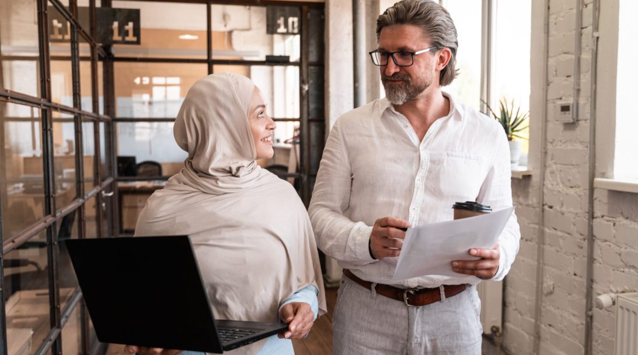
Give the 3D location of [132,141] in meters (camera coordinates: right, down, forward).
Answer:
(-1.66, -0.32, 5.21)

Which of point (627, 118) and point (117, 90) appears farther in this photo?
point (117, 90)

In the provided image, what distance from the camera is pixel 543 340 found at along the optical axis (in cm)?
272

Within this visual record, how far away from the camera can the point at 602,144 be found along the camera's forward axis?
88.0 inches

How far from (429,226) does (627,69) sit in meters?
1.36

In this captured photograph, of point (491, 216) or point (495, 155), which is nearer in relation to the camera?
point (491, 216)

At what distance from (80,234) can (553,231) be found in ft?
7.84

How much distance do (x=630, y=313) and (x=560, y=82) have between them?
988 mm

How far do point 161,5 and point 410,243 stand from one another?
450cm

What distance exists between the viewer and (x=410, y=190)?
66.4 inches

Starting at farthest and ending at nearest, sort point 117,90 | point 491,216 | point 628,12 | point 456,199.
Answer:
point 117,90, point 628,12, point 456,199, point 491,216

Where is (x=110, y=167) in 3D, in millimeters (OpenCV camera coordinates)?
(-1744, -83, 4879)

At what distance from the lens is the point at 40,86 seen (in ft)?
7.62

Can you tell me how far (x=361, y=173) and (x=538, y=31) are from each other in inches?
55.8

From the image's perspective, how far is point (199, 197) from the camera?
1.47m

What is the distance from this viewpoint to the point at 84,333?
325 cm

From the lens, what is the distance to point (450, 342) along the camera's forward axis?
1.66m

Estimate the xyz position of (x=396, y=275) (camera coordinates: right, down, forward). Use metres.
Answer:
(0.19, 0.23, 1.40)

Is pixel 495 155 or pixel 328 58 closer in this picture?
pixel 495 155

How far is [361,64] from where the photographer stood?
517cm

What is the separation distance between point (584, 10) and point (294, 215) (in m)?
1.56

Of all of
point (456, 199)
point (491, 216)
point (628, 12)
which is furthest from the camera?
point (628, 12)

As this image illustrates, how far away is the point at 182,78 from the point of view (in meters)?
5.25
